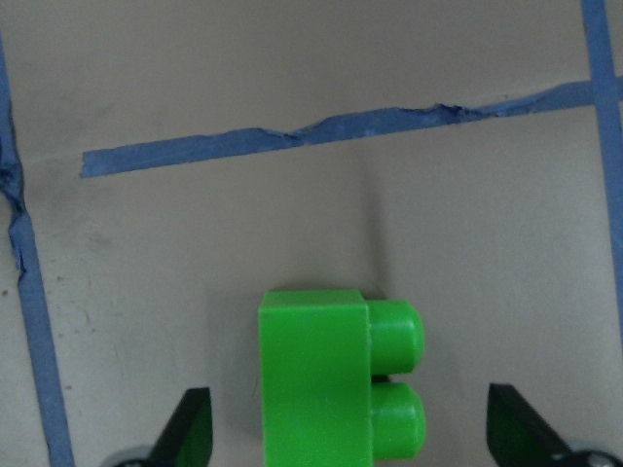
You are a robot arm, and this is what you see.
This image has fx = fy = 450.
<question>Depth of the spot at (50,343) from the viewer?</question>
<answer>18.4 centimeters</answer>
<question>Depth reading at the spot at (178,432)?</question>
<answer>11.8 centimeters</answer>
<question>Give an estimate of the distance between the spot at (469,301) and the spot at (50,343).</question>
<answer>17.3 centimeters</answer>
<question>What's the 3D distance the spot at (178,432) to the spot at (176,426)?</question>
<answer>0.3 centimeters</answer>
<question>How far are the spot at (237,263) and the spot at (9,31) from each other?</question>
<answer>12.8 centimeters</answer>
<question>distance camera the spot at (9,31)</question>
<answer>17.7 centimeters</answer>
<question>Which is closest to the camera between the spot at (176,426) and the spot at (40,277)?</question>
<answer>the spot at (176,426)</answer>
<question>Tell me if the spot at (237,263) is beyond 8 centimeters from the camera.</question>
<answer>yes</answer>
